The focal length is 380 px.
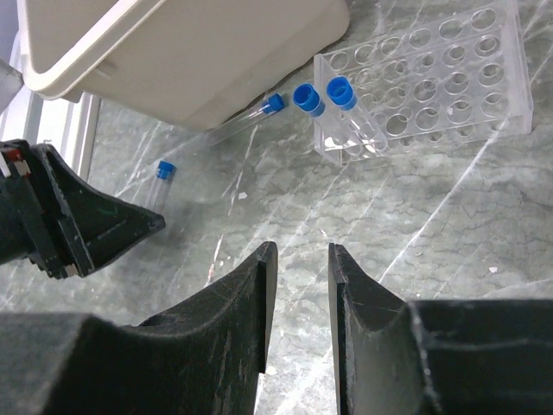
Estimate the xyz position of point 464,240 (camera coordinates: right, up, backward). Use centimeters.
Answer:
(11.8, -2.1, -22.3)

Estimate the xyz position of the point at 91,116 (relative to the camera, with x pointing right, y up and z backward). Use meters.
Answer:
(-0.219, 0.109, -0.470)

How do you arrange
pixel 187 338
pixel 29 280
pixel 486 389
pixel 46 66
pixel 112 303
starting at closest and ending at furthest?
pixel 486 389 → pixel 187 338 → pixel 46 66 → pixel 112 303 → pixel 29 280

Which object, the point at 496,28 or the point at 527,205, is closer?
the point at 527,205

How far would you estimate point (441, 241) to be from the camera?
23.1cm

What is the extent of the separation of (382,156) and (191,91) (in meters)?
0.15

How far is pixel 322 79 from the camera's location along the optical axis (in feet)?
0.93

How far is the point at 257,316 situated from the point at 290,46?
0.772 ft

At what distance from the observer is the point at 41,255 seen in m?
0.28

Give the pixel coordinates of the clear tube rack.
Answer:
[454, 78]

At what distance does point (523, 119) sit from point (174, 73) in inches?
9.15

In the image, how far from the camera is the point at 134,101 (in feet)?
0.93

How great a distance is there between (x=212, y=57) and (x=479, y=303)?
0.883ft

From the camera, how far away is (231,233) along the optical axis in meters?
0.33

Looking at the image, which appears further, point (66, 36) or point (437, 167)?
point (66, 36)

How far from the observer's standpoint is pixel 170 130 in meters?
0.40

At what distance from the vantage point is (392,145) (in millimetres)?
261

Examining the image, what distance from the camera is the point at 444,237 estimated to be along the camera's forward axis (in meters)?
0.23
